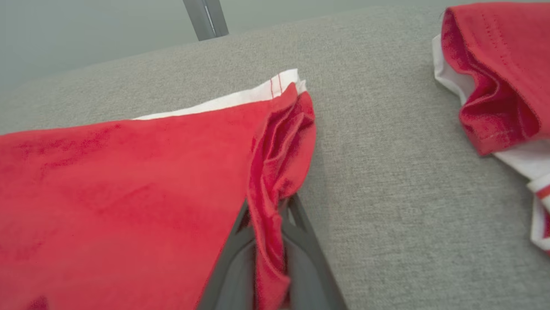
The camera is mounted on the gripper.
Input: Given 9 cm, is the spot at (379, 180) nearer the camera than that? Write 1 for yes and 0 for no.
Output: 0
Input: The spot at (522, 289) — depth in centimetres? Tell me briefly.
Output: About 10.5 cm from the camera.
Input: Need to know the nearer one: the spot at (350, 52) or the spot at (318, 159). Answer in a sentence.
Output: The spot at (318, 159) is in front.
Input: What is the Euclidean distance between the spot at (522, 289) and the spot at (480, 148) in centimetres? Tell me briefly.
Output: ~6.8 cm
Input: closest to cam between the spot at (145, 82) and the spot at (480, 148)? Tell me briefly.
Output: Closer: the spot at (480, 148)
Input: Quick one: depth of the spot at (51, 188) in centimetres? Tell me briefly.
Output: Maybe 15.2 cm.
